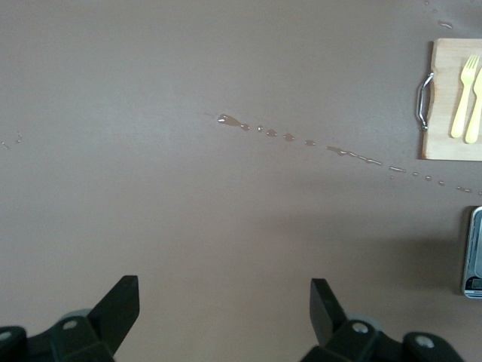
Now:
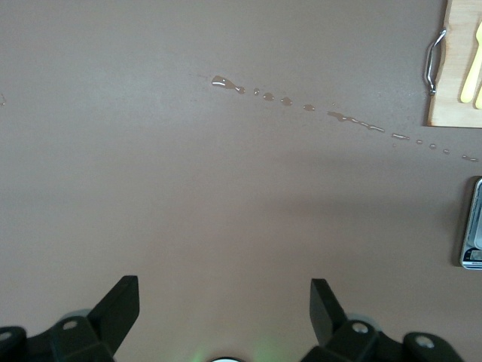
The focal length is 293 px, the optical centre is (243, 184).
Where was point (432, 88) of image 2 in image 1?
[424, 124]
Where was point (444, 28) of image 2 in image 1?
[432, 71]
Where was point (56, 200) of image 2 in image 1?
[65, 232]
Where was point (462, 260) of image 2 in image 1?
[464, 289]
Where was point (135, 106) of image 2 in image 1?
[145, 142]
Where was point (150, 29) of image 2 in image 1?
[160, 72]
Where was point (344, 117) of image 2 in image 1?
[343, 151]
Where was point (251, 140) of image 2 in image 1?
[256, 174]
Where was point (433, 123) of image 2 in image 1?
[427, 156]
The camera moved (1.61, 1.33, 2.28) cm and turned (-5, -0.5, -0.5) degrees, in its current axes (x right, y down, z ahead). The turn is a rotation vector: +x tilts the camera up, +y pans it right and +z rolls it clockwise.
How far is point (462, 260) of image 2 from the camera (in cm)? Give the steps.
In image 1: (464, 289)
Lens distortion: small
Corrected for the turn = (464, 289) rotated by (5, 0.5, 0.5) degrees = (461, 263)
Shift in y = 263 - 260 = 3 px, too small to triangulate
Depth: about 62.1 cm
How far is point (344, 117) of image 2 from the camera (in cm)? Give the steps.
In image 1: (343, 151)
Lens distortion: small
Corrected for the turn = (343, 151) rotated by (5, 0.5, 0.5) degrees = (348, 126)
Shift in y = 126 - 117 = 9 px, too small to triangulate
Depth: about 58.5 cm
